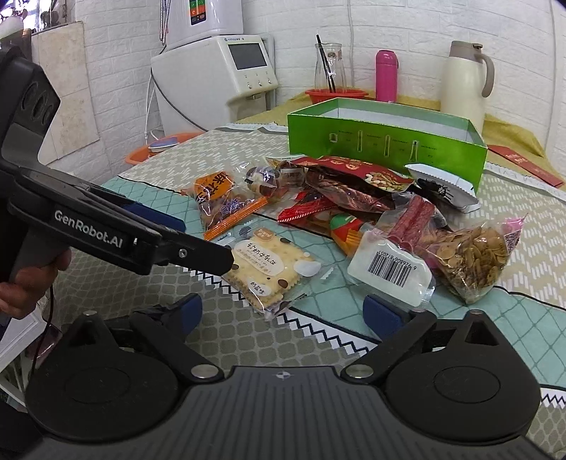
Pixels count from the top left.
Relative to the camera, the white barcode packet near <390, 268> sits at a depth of 15.8 cm.
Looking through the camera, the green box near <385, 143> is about 30.9 cm away.
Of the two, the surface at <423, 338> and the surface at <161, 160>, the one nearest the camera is the surface at <423, 338>.
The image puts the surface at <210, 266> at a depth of 14.0 cm.
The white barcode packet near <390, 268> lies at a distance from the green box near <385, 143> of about 21.2 cm.
